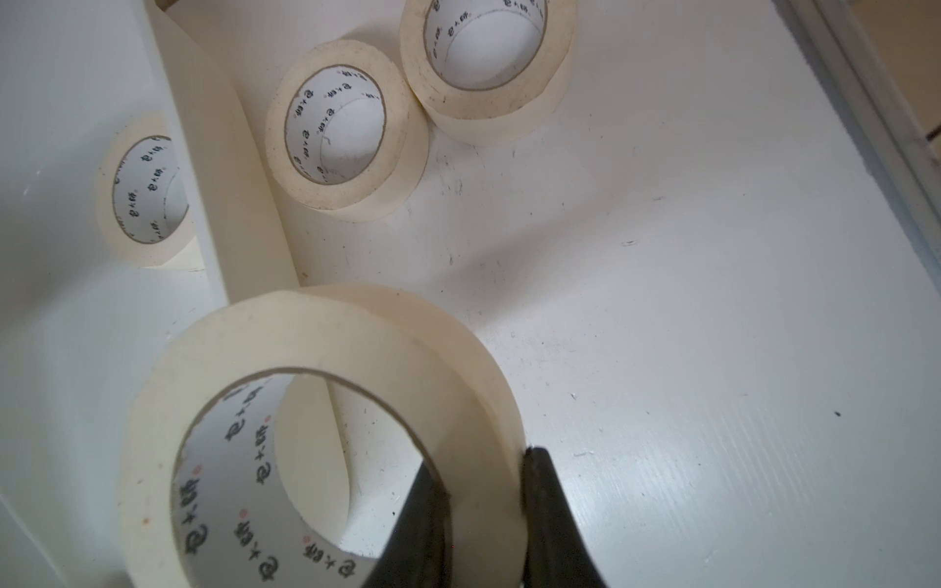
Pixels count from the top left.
How wide should I open the fingers to get around the roll at x=348, y=125? (Unit: centimeters)
approximately 11.9 cm

what is distance between the art tape at x=485, y=52 and the roll at x=348, y=125
(Unit: centimeters)
approximately 12.1 cm

